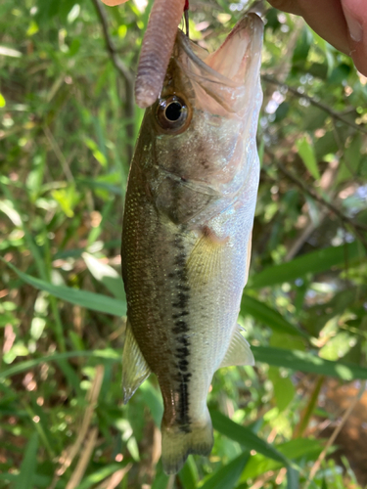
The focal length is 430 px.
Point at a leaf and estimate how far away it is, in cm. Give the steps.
Position in the image: (76, 295)
Endpoints: (3, 260), (125, 312)
Size in the image = √((125 - 3)² + (312 - 260)²) = 133 px
True size ≈ 8.0 cm
Distance from the camera = focal length · true size / size in the image = 430 · 8.0 / 133 = 25.9 cm
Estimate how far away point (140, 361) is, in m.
0.22
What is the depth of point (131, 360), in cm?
21.4
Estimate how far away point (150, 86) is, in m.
0.12
